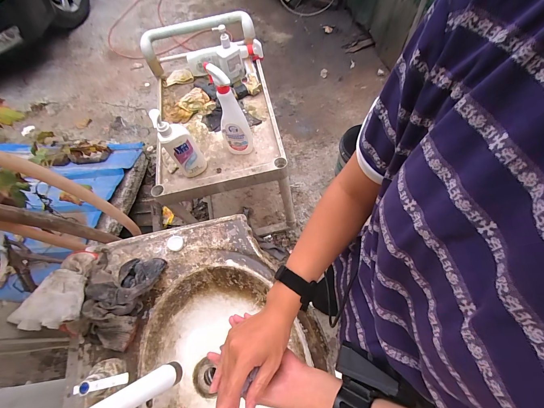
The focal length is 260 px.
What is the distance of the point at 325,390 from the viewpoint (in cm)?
30.5

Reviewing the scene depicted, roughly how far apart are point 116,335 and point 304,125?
4.816ft

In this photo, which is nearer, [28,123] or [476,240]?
[476,240]

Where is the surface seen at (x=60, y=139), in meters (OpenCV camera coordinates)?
(-1.404, -0.428, 1.699)

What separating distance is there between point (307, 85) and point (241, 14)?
86.8cm

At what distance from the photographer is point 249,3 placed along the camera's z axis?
2096 millimetres

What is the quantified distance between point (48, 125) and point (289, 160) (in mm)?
1716

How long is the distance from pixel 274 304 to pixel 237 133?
563mm

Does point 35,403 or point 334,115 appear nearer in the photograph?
point 35,403

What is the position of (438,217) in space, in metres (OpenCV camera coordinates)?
(0.119, 0.010, 0.184)

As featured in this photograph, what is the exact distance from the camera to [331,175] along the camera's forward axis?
4.788 feet

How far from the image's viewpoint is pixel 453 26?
0.176 meters

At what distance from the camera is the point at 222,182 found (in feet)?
2.643

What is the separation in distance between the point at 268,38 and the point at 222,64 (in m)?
1.274

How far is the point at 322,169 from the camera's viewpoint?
4.887 feet

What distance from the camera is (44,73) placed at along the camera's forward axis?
2.011 m

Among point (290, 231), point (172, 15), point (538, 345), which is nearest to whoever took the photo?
point (538, 345)

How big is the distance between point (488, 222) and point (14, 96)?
276.5cm

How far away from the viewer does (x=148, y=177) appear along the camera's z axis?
5.172ft

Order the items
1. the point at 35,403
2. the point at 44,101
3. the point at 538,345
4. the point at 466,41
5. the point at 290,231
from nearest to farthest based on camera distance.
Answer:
the point at 538,345
the point at 466,41
the point at 35,403
the point at 290,231
the point at 44,101

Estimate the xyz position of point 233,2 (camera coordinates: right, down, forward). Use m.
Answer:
(-0.307, -1.618, 2.057)

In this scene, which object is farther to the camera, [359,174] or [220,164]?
[220,164]

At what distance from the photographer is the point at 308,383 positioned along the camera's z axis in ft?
1.039
